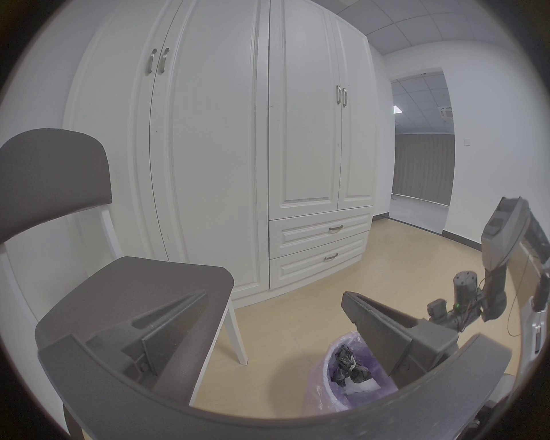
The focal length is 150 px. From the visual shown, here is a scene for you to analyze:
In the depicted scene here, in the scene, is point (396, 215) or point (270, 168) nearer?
point (270, 168)

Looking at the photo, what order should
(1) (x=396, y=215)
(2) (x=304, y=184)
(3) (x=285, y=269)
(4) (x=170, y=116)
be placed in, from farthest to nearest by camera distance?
(1) (x=396, y=215), (3) (x=285, y=269), (2) (x=304, y=184), (4) (x=170, y=116)

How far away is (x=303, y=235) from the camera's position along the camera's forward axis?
0.70 metres

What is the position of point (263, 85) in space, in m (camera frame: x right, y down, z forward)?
(-0.042, -0.498, 0.430)

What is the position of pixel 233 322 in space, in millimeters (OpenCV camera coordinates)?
(-105, 259, 324)

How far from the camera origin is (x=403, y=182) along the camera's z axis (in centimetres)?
488.2

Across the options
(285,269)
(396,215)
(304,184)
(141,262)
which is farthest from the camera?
(396,215)

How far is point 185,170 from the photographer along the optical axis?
1.371 feet

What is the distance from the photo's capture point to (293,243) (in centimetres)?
69.0

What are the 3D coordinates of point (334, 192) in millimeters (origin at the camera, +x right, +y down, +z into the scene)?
(304, -145, 720)

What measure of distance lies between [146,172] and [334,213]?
828 millimetres

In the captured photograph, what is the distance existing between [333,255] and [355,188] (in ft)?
1.36

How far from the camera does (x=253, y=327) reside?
0.58 meters

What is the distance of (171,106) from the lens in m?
0.33

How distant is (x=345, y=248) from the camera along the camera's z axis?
89.6cm

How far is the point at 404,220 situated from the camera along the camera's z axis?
202.2 centimetres

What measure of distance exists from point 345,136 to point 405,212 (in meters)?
3.06

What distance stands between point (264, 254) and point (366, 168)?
2.561 ft

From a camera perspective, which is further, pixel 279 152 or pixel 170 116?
pixel 279 152

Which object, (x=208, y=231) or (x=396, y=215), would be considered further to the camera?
(x=396, y=215)

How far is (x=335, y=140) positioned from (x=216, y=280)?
74.7 centimetres

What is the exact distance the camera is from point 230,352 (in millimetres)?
452

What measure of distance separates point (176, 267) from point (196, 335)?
18.7 centimetres
